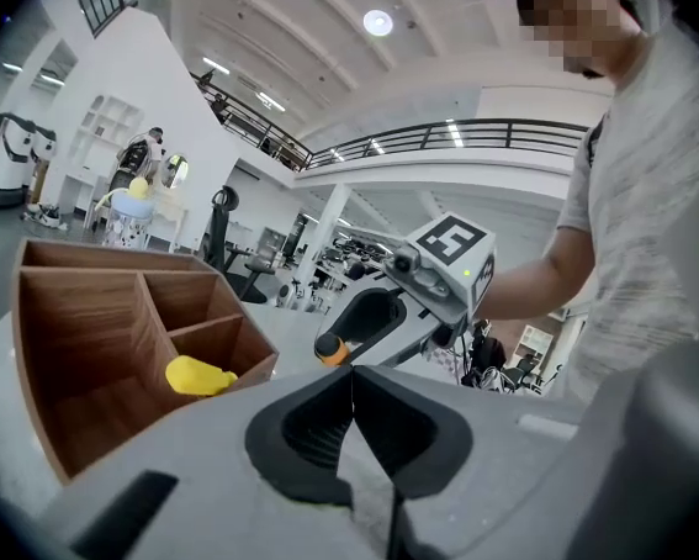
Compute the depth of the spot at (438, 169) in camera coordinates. 197.4 centimeters
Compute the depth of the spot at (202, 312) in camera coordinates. 18.8 centimeters
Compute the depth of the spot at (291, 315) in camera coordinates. 68.7 centimeters
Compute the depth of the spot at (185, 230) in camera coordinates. 246.8 centimeters
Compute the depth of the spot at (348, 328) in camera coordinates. 18.9 centimeters
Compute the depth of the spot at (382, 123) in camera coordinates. 332.1 centimeters
